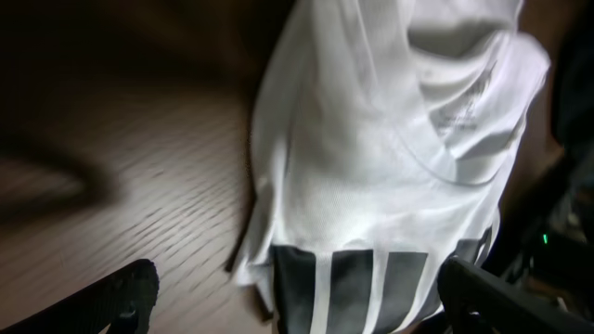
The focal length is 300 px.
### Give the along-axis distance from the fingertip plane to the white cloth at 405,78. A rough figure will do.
The white cloth at 405,78: 5 cm.

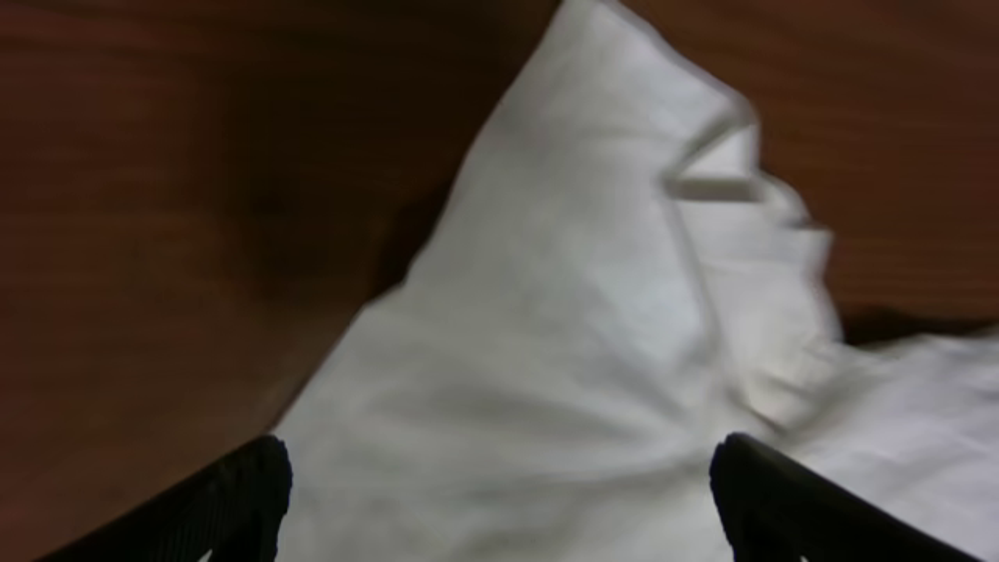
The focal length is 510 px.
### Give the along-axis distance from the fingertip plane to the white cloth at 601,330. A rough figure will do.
The white cloth at 601,330: 9 cm.

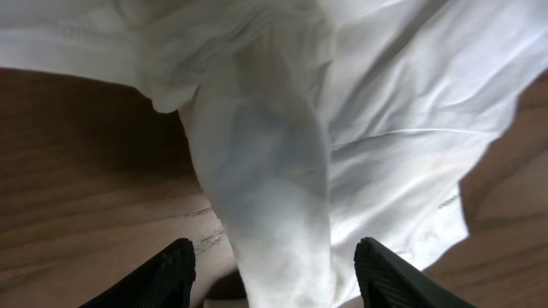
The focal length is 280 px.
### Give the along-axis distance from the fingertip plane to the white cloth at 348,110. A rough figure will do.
The white cloth at 348,110: 5 cm.

